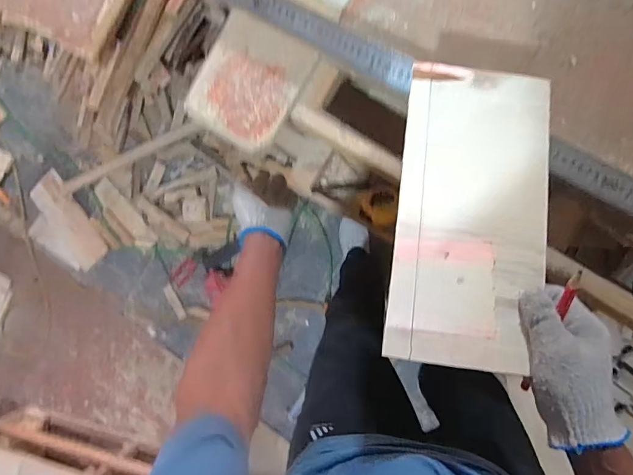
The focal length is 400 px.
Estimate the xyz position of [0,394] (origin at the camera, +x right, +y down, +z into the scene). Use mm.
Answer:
(-1249, 626, 1712)

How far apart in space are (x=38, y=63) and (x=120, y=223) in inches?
26.52

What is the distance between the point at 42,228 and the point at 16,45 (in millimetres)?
670

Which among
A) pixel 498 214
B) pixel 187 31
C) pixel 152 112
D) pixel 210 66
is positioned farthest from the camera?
pixel 152 112

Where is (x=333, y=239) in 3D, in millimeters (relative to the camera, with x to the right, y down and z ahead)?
(62, 5, 1356)

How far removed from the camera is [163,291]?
1.525 m

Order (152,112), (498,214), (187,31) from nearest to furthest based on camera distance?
(498,214) → (187,31) → (152,112)

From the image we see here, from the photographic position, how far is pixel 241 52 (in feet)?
1.929

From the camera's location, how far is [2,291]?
166.0 centimetres

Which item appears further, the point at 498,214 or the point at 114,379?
the point at 114,379

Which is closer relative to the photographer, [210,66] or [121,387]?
[210,66]

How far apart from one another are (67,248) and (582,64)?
5.590ft

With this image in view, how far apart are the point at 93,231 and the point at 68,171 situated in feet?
0.854

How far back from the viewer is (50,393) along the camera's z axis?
1616 millimetres

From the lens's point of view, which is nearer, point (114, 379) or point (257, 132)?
point (257, 132)

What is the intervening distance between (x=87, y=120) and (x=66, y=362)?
90.8cm

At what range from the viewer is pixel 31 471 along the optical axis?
1387mm

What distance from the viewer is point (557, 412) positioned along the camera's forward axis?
330mm

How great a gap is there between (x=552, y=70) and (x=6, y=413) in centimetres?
203.9

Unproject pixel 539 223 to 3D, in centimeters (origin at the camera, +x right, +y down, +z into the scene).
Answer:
(22.2, -1.4, 38.2)

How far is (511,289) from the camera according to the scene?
36.6 centimetres

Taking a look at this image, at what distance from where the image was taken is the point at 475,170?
0.393 m

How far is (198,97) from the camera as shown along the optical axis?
60.3 centimetres
